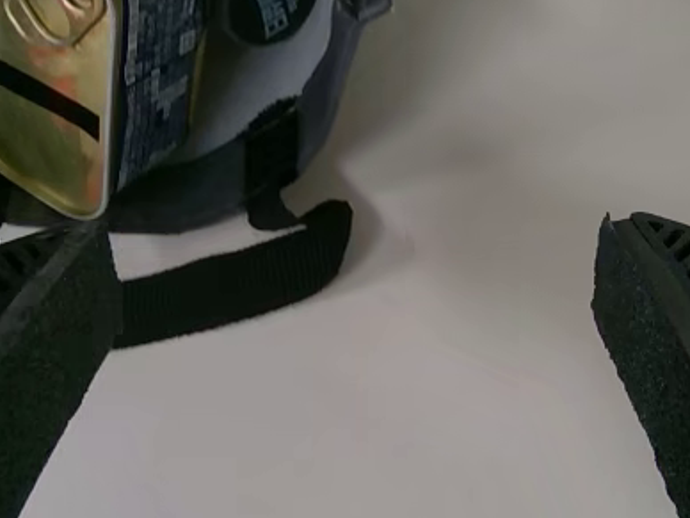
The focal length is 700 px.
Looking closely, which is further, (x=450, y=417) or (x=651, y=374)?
(x=450, y=417)

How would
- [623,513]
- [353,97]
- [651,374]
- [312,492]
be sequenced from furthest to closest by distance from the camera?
[353,97] > [312,492] > [623,513] > [651,374]

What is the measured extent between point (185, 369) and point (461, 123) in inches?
4.82

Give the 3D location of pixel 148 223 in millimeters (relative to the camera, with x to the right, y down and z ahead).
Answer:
(-70, -13, 257)

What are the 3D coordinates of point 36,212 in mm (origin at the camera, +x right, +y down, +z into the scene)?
(-106, -16, 250)

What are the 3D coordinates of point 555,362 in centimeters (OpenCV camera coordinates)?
(6.0, 2.9, 19.9)

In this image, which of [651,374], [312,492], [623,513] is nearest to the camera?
[651,374]

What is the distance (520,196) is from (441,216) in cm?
2.6

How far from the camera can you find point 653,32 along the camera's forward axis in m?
0.215

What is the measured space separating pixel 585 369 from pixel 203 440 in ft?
0.394

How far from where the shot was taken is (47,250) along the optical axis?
0.352ft

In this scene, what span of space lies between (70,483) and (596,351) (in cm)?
17.3

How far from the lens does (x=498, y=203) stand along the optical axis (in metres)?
0.218

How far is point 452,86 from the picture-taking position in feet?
0.771

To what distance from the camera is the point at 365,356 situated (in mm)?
219

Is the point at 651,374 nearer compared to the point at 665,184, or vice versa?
the point at 651,374

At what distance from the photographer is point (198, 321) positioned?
243 mm

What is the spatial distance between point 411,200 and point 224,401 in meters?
0.088

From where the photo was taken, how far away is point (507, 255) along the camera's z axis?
212 millimetres

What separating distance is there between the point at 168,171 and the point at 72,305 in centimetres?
16.7

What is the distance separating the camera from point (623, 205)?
203 millimetres

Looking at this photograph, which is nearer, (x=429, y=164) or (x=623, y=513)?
(x=623, y=513)

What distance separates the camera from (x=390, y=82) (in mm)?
244
